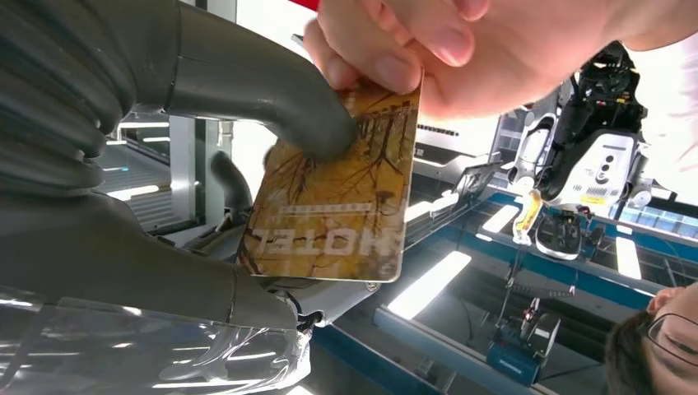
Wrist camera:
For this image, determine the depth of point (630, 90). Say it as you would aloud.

one hundred sixty-one centimetres

